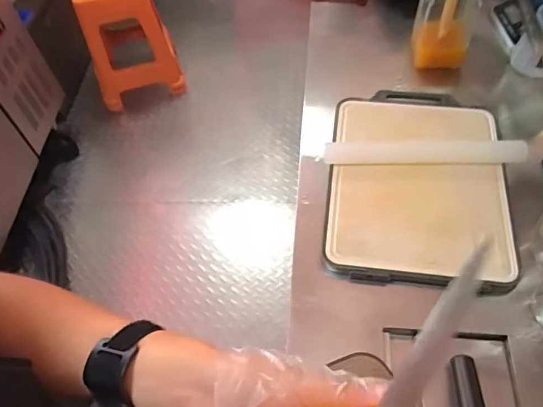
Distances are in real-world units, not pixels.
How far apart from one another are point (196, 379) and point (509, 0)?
1.101 metres

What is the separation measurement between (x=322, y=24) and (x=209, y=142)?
0.913 meters

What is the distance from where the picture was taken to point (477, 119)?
838 mm

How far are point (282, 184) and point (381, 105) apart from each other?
2.948 feet

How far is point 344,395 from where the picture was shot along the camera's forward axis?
28.0cm

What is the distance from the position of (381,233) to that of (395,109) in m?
0.287

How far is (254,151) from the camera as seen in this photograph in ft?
6.047

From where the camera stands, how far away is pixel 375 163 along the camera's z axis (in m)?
0.781

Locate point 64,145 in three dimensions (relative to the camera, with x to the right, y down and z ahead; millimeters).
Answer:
(-886, -246, 1924)

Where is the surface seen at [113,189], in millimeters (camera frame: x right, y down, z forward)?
(-640, -54, 1808)

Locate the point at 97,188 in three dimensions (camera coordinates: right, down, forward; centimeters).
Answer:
(-70.5, -5.9, 181.3)

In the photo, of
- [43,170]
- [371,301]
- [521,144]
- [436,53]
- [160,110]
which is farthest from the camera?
[160,110]

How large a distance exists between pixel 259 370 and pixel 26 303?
201mm

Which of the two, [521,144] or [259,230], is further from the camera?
[259,230]

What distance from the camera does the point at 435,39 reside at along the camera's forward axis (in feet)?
3.023

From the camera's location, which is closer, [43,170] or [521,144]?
[521,144]

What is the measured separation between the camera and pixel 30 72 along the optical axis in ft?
5.526

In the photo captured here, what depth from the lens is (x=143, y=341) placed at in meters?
0.321

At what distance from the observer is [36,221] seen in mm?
1697

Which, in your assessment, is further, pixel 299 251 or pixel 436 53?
pixel 436 53

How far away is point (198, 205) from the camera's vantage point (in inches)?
68.17

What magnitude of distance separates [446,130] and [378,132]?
12.8 centimetres

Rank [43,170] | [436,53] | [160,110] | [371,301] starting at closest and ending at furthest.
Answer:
[371,301] → [436,53] → [43,170] → [160,110]
